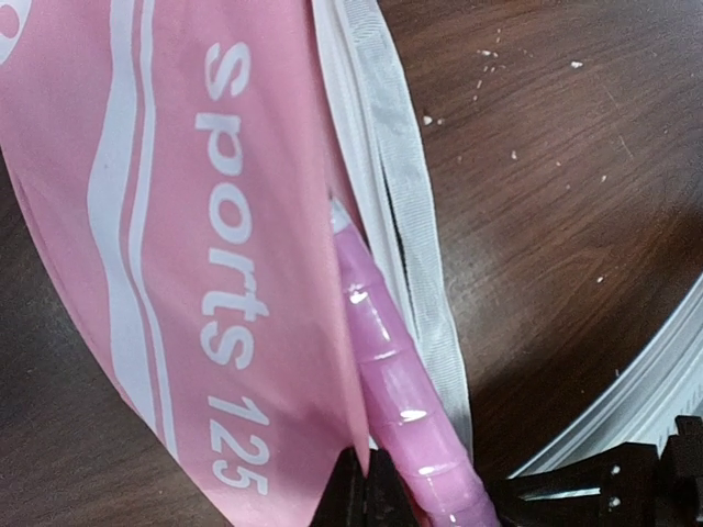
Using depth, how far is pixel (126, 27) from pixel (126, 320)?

0.112m.

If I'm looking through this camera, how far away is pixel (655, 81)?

0.173m.

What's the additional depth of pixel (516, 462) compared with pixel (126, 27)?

0.077m.

